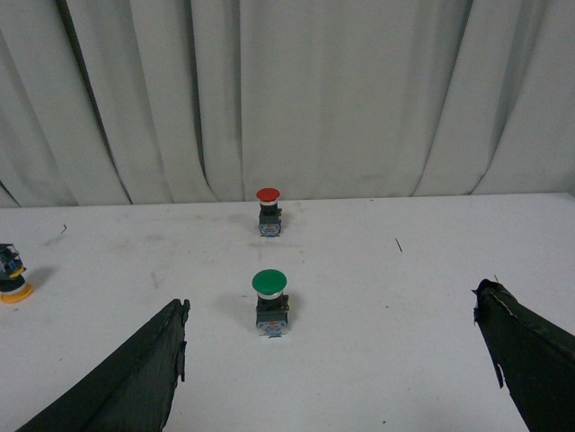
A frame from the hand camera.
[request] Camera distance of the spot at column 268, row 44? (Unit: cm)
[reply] Around 53 cm
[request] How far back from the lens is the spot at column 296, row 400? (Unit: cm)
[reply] Around 35 cm
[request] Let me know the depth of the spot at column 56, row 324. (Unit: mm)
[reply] Around 447 mm
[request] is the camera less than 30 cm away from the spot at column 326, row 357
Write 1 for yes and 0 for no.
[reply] 0
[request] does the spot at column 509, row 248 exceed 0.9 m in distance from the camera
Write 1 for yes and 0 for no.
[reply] 0
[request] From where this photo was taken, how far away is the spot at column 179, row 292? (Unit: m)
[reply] Around 0.49 m
